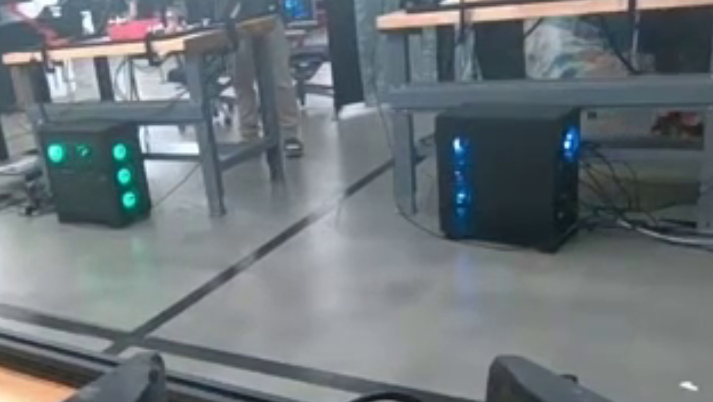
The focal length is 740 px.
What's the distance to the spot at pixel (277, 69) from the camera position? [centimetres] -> About 368 centimetres from the camera.
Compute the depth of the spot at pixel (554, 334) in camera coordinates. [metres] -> That's 1.97 metres.
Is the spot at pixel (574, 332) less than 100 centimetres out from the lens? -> No
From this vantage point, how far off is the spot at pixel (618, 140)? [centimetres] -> It's 307 centimetres away.
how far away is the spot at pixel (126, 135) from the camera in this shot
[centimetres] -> The depth is 298 centimetres.
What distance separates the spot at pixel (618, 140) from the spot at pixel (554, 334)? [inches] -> About 52 inches.
